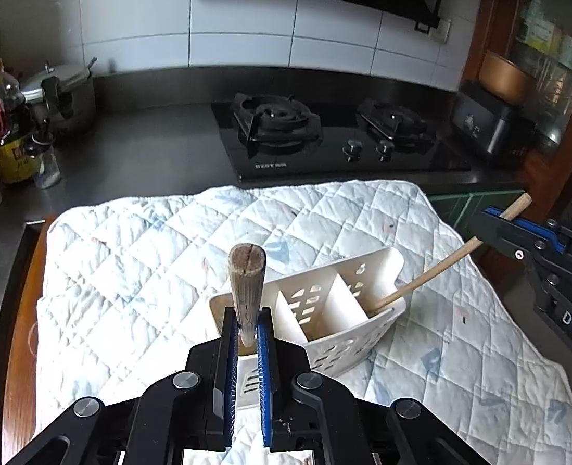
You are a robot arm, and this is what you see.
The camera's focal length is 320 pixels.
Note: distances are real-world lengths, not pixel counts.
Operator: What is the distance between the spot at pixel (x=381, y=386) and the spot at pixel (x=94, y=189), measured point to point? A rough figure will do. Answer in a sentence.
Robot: It comes to 607 millimeters.
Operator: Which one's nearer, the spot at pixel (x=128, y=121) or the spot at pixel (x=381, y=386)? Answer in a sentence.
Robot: That's the spot at pixel (x=381, y=386).
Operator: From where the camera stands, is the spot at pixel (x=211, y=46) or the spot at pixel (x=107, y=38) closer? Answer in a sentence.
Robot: The nearer one is the spot at pixel (x=107, y=38).
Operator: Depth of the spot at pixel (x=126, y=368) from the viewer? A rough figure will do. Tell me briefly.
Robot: Roughly 309 millimeters.
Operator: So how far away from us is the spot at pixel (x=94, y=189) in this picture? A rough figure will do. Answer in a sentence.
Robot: Its depth is about 558 millimeters.
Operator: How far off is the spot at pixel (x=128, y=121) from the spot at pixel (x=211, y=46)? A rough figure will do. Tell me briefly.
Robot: Estimated: 341 millimeters.
